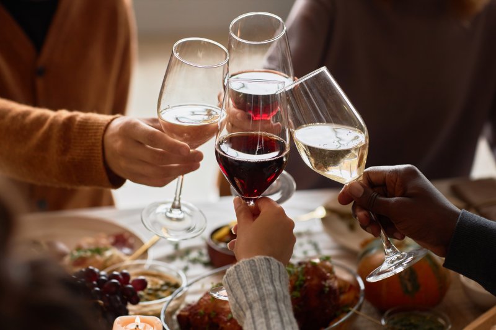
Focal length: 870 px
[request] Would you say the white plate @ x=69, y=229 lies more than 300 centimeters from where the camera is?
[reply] nope
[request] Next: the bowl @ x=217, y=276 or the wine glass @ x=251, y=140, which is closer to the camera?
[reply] the wine glass
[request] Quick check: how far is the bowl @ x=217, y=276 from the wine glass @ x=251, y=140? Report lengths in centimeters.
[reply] ~27.0 centimeters
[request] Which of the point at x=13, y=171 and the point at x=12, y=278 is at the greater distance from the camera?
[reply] the point at x=13, y=171
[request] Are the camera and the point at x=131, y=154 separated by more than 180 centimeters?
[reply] nope
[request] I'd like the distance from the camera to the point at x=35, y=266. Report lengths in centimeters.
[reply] ~77.9 centimeters
